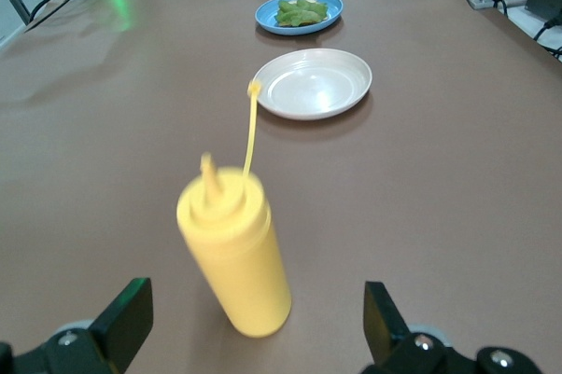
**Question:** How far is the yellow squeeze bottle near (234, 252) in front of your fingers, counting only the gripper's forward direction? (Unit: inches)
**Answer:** Estimated 2.4 inches.

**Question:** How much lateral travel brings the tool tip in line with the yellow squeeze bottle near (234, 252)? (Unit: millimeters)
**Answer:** Close to 20 millimeters to the left.

